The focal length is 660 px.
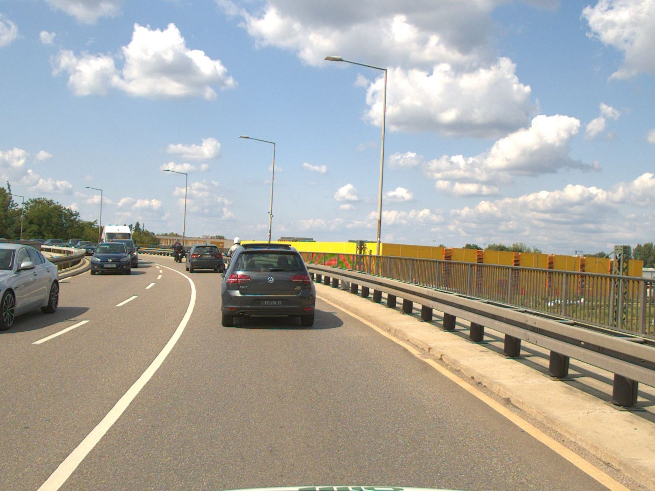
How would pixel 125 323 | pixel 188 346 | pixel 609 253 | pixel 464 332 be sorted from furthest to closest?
pixel 609 253 → pixel 125 323 → pixel 464 332 → pixel 188 346

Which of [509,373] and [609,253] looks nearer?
[509,373]

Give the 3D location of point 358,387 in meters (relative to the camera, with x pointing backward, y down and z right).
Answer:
(-7.08, 1.44, 0.33)

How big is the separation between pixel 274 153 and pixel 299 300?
37.4m

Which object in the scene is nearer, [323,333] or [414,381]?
[414,381]

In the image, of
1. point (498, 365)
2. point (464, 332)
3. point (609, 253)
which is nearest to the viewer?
point (498, 365)

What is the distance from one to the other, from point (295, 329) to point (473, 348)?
3.48 m

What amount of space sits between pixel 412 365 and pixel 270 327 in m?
4.10

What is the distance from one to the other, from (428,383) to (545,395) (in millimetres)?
1345

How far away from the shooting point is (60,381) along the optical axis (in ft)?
23.5

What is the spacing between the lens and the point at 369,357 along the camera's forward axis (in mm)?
8956

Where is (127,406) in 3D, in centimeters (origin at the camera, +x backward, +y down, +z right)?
(-604, 141, -183)

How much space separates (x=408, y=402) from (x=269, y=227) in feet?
136

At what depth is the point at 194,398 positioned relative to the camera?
654cm

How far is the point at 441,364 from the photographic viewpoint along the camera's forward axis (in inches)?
335

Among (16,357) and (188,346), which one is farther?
(188,346)

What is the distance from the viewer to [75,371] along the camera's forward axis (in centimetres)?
768

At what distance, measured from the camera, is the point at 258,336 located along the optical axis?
1075 cm

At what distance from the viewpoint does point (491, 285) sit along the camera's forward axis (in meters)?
16.5

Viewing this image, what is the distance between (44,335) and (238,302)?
316 centimetres

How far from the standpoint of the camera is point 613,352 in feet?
19.6

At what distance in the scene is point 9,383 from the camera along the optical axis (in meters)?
7.00

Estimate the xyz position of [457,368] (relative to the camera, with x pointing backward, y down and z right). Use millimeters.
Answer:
(-8144, 1434, 1587)
